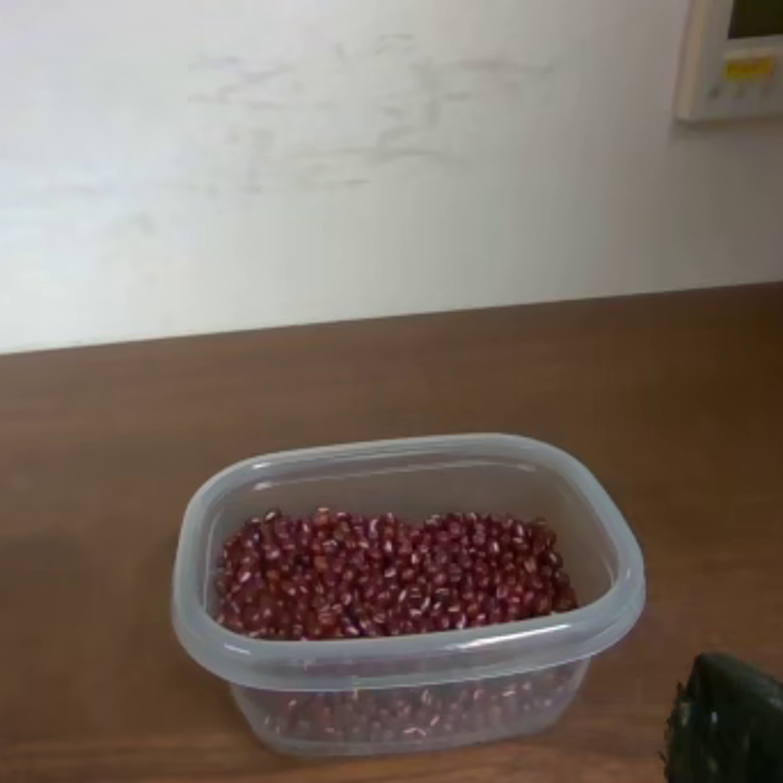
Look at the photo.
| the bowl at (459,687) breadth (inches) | 6.0 |
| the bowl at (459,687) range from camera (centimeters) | 24.2 |
